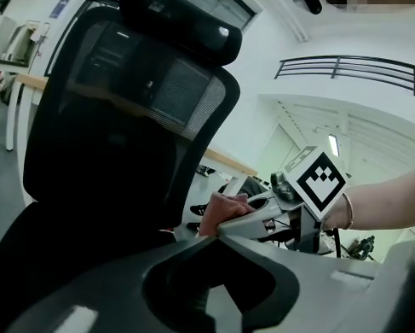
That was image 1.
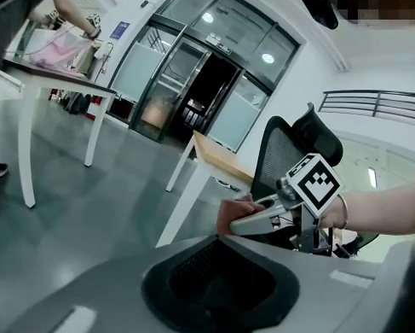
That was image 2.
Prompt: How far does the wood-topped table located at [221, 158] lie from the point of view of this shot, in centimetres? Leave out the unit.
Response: 47.1

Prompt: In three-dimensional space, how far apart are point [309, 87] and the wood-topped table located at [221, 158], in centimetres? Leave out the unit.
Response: 385.1

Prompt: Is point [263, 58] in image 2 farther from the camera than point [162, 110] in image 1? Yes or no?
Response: yes

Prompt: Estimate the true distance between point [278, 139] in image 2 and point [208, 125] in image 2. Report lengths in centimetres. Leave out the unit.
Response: 264.1

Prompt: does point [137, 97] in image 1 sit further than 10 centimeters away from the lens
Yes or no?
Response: yes

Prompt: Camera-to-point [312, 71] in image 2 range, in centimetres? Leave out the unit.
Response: 234.9

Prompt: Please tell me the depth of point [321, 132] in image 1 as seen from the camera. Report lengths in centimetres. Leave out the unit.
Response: 285.5

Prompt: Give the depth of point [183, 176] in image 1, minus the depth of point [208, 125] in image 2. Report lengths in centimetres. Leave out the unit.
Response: -254.7

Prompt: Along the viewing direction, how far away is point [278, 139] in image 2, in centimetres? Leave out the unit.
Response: 41.3

